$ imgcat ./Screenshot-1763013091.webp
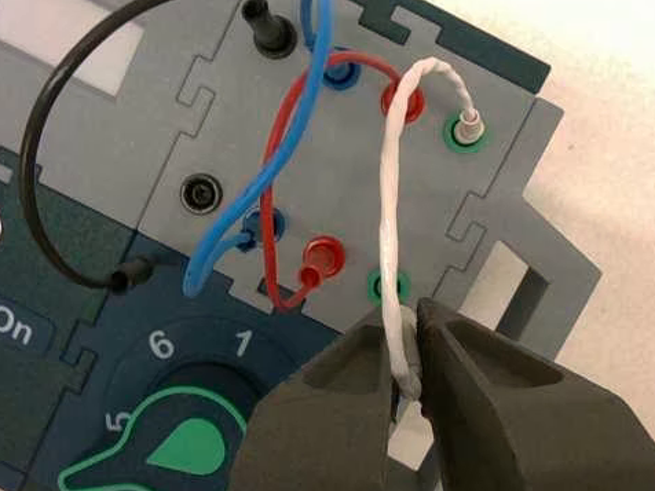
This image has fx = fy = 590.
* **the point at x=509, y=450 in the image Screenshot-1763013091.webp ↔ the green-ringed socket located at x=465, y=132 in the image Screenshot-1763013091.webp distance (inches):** 5
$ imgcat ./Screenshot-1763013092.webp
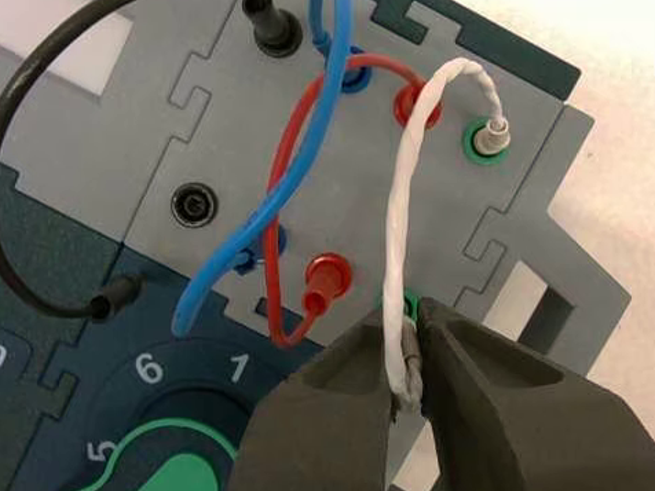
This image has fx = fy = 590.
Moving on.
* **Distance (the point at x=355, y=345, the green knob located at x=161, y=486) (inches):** 4
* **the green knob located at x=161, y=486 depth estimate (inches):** 7
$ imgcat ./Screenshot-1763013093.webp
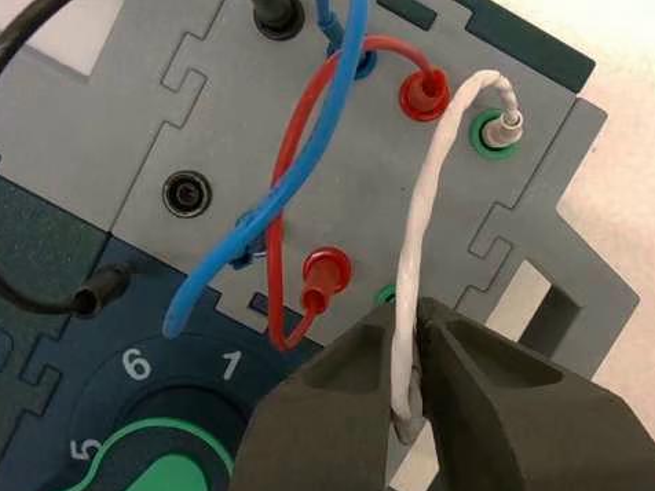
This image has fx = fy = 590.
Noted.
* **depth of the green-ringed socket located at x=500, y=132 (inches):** 6
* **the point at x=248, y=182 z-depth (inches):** 7
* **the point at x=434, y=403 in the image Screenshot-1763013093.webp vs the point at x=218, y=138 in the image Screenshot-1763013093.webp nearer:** point at x=434, y=403 in the image Screenshot-1763013093.webp
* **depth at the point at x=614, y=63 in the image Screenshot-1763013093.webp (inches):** 9
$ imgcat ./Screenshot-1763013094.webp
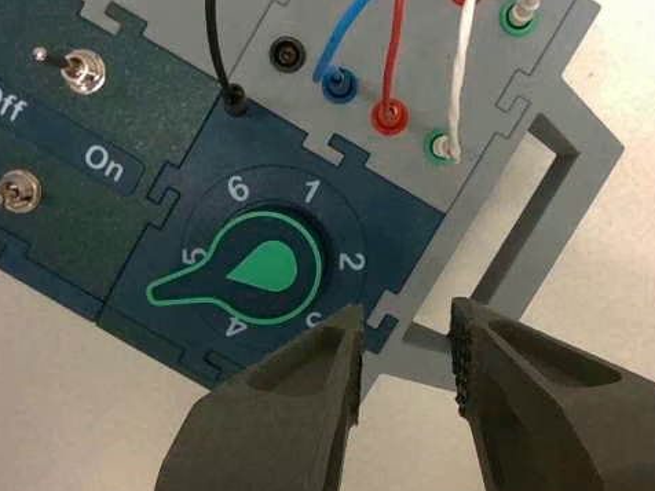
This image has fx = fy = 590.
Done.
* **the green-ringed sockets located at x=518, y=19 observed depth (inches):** 8
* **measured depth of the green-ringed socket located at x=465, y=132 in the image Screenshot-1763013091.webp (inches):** 7
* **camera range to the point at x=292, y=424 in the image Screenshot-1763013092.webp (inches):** 3
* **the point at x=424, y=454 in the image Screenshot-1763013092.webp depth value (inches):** 11
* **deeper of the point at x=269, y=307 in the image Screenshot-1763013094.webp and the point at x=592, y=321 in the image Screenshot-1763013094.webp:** point at x=592, y=321 in the image Screenshot-1763013094.webp
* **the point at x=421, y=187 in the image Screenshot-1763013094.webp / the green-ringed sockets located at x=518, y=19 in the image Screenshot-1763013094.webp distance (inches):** 3
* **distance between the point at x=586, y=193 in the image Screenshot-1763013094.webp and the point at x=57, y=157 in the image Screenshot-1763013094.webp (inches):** 8
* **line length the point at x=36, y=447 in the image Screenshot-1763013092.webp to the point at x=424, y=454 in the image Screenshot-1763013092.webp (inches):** 6
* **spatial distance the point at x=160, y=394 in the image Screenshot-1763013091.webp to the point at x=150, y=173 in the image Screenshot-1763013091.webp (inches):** 3
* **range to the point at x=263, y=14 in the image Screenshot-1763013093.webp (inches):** 6
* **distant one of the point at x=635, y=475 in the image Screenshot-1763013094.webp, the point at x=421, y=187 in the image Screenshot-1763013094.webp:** point at x=421, y=187 in the image Screenshot-1763013094.webp
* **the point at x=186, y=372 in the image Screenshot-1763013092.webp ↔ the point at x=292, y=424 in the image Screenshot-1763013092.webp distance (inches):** 5
